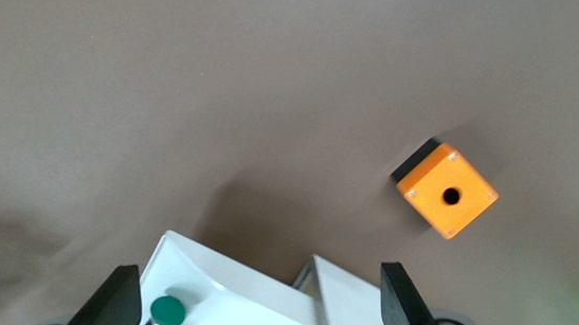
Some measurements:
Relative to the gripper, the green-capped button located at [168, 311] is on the left.
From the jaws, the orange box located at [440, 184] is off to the right as seen in the photo.
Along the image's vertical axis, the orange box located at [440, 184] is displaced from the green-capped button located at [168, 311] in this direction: up.
